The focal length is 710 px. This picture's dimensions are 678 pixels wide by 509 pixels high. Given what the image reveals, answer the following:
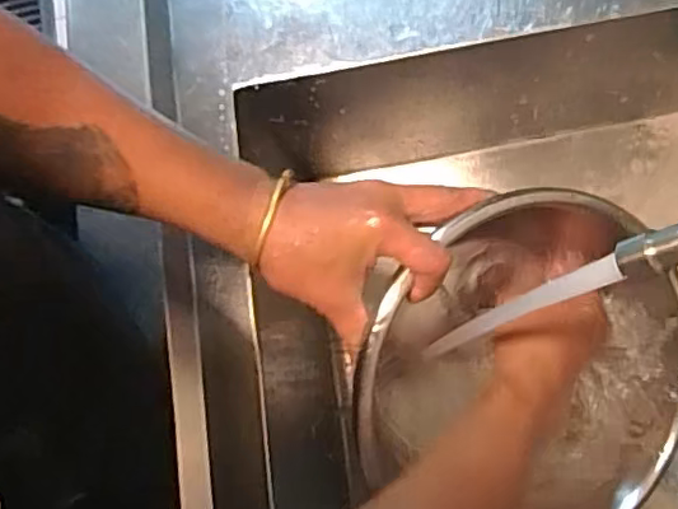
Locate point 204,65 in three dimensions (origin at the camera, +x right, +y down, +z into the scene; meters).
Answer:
(-0.098, -0.146, 0.580)

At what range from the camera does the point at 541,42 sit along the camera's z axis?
1.768ft

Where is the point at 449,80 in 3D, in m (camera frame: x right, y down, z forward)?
(0.093, -0.143, 0.575)

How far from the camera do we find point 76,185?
418 mm

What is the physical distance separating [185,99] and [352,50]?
0.13 meters

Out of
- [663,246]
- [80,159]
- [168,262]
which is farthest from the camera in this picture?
[168,262]

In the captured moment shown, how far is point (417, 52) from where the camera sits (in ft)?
1.80

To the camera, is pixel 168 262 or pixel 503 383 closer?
pixel 503 383

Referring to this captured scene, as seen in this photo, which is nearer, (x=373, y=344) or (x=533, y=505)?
(x=373, y=344)

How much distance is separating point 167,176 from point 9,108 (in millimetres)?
79

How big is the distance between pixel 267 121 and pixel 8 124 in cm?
24.6

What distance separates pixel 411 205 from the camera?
0.45 meters

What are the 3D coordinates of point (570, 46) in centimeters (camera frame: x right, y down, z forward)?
(18.7, -16.9, 54.6)

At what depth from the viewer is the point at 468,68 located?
1.834ft

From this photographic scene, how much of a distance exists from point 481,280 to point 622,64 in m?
0.23

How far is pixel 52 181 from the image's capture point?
1.357 ft

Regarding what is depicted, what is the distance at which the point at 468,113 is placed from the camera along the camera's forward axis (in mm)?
634

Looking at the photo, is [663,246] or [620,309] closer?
[663,246]

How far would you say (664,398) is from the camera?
0.53m

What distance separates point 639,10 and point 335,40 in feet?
0.78

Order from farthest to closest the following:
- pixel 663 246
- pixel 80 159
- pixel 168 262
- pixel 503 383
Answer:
pixel 168 262 > pixel 503 383 > pixel 80 159 > pixel 663 246

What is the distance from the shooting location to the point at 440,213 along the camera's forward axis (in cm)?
45.4

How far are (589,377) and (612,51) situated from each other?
0.28 meters
